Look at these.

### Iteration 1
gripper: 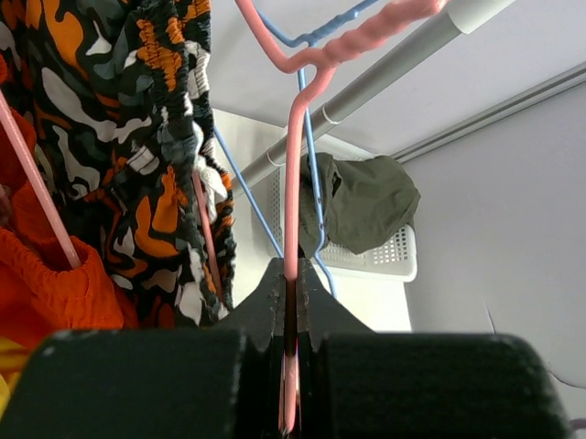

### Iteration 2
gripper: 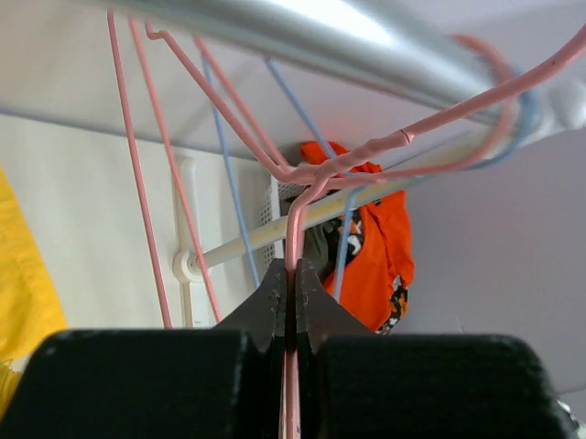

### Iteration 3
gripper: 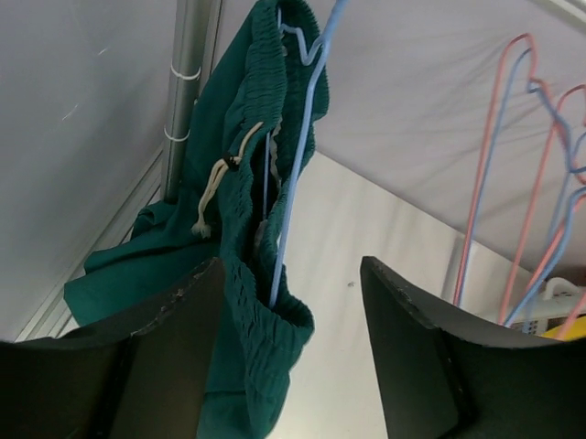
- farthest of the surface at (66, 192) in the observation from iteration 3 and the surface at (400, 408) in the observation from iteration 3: surface at (66, 192) in the observation from iteration 3
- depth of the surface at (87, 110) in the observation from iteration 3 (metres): 0.37
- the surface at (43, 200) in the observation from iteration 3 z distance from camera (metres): 0.36
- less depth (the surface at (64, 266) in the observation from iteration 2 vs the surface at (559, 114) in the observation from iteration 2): surface at (559, 114) in the observation from iteration 2
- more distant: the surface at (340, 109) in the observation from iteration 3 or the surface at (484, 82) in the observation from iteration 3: surface at (340, 109) in the observation from iteration 3
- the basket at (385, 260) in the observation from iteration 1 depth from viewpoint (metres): 0.78
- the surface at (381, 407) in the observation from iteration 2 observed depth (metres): 0.03
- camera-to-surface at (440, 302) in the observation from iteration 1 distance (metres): 0.87
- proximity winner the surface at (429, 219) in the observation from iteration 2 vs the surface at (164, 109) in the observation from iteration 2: surface at (164, 109) in the observation from iteration 2
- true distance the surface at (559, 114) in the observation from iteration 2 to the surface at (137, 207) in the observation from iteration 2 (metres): 0.52
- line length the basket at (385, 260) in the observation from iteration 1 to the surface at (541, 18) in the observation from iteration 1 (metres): 0.50
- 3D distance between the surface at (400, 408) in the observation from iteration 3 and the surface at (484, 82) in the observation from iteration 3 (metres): 0.49
